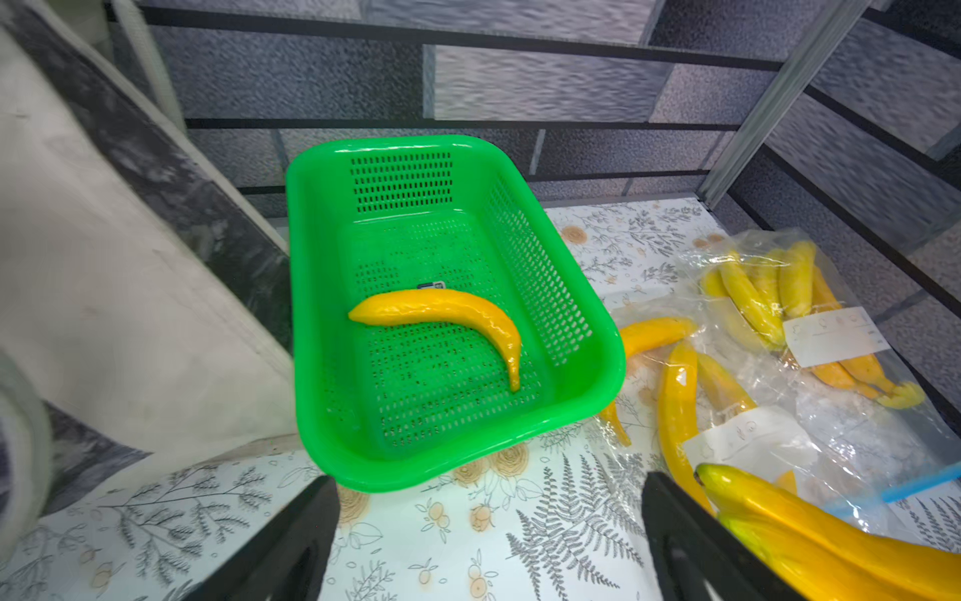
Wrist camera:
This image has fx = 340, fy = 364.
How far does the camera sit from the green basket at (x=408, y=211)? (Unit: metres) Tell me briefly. About 0.471 m.
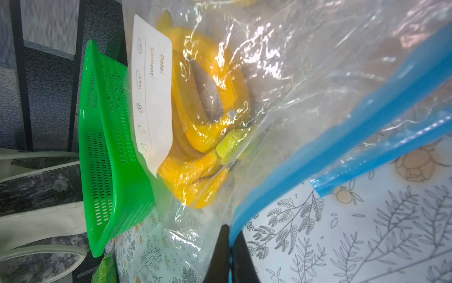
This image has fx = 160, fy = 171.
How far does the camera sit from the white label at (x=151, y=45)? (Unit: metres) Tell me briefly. About 0.142 m.
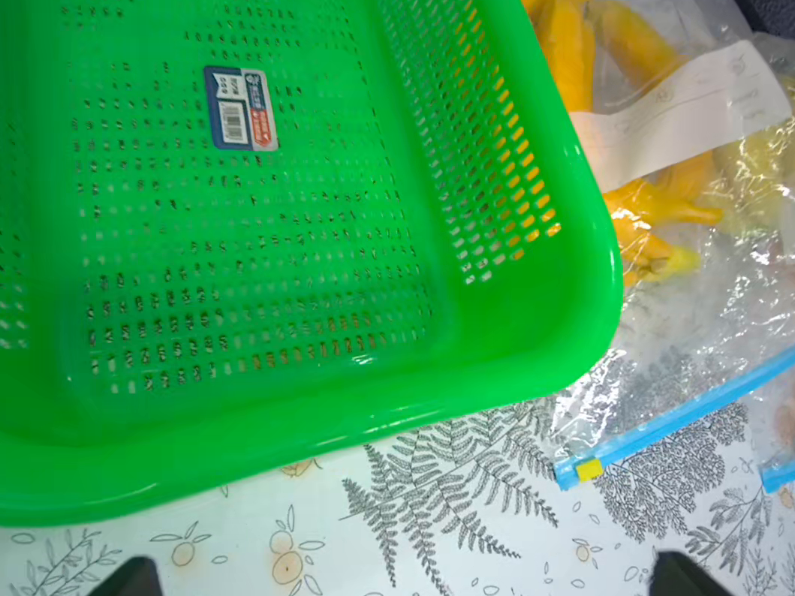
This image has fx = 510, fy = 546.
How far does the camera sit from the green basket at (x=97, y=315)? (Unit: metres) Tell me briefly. About 0.224 m.
